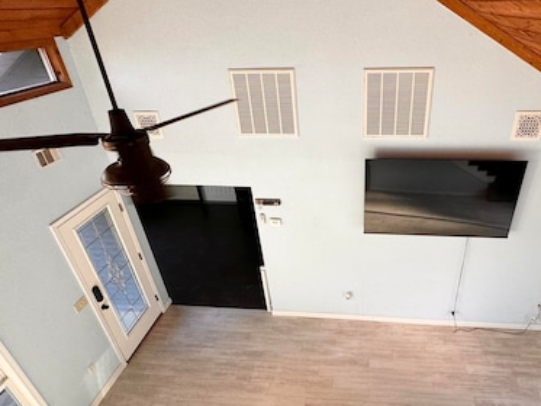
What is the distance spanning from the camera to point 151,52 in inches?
147

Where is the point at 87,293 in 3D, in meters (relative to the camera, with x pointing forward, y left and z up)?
(4.07, 1.77, -0.95)

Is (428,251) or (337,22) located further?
(428,251)

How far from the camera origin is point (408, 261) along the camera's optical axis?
403 centimetres

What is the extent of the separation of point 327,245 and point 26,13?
127 inches

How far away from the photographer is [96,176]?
427cm

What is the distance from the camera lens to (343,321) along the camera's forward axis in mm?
4606

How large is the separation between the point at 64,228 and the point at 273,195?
1.97 meters

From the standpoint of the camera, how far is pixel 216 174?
165 inches

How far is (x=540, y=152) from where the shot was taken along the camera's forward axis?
3140mm

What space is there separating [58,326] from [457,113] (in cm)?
417

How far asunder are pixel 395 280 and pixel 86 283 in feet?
10.8

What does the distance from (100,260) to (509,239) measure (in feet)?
14.6

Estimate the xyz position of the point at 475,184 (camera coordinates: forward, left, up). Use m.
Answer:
(3.29, -2.00, 0.17)

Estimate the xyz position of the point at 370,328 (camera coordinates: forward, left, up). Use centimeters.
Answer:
(442, -130, -161)

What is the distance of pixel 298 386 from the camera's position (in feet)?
12.7

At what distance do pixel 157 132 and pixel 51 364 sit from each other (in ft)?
7.81

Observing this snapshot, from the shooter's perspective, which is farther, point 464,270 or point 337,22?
point 464,270

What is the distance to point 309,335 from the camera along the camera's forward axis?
448 cm

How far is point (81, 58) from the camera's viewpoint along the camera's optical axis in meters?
3.97
